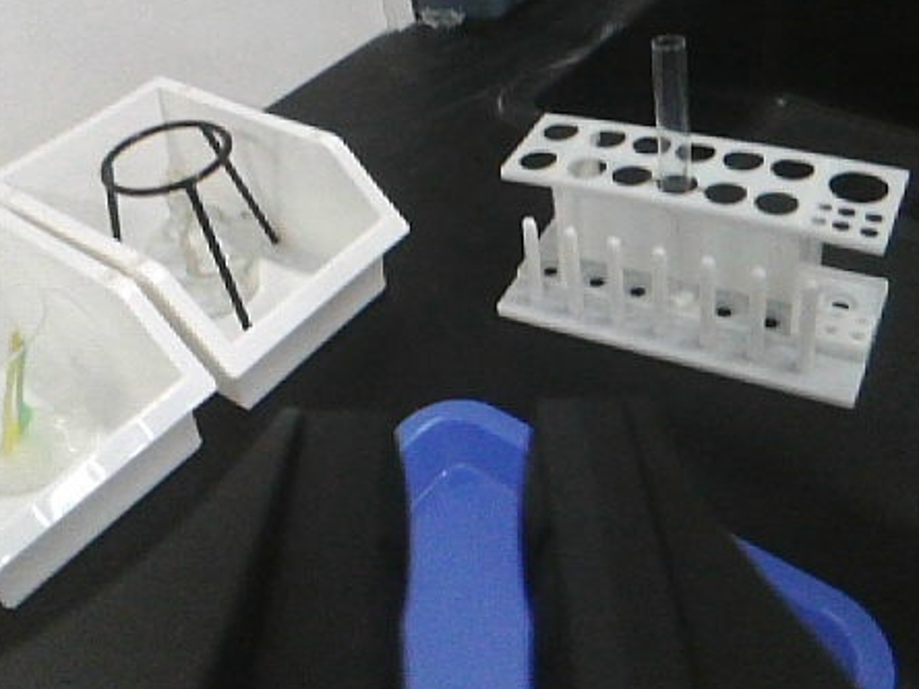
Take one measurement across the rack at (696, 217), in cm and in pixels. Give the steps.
True span ≈ 13.7 cm
Opposite edges: (670, 359), (712, 137)
Span in pixels = √((712 − 670)² + (359 − 137)²) = 226 px
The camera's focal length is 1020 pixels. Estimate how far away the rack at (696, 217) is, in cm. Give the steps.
Depth = focal length × true span ÷ span in pixels = 1020 × 13.7 ÷ 226 = 61.8 cm
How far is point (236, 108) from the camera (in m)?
0.71
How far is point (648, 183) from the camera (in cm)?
60.9
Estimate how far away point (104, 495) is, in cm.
55.5
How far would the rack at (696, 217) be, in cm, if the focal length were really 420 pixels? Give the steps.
Depth = focal length × true span ÷ span in pixels = 420 × 13.7 ÷ 226 = 25.5 cm
